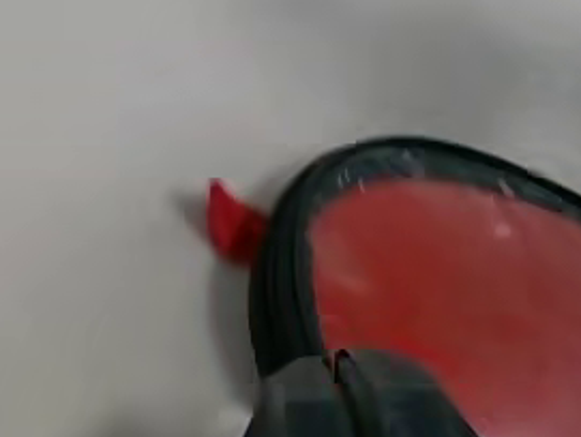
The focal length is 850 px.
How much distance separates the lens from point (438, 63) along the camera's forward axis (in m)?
0.383

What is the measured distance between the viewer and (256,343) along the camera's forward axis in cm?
21.9

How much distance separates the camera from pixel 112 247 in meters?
0.230

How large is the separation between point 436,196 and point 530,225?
3.5 centimetres

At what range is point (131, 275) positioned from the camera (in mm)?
227

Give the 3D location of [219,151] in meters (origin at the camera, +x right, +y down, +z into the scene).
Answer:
(-0.023, -0.022, 0.279)

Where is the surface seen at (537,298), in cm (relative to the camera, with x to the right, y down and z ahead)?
(7.7, 2.6, 26.6)

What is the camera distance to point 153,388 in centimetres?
20.4

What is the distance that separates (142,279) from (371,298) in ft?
0.209

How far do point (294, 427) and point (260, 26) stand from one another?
0.285 metres

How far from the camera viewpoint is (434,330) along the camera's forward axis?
238 mm

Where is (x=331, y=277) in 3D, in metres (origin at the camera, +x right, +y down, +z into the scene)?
(0.011, 0.017, 0.236)

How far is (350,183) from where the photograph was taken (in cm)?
26.9

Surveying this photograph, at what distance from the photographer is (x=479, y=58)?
40.1 cm

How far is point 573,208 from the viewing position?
1.002 ft
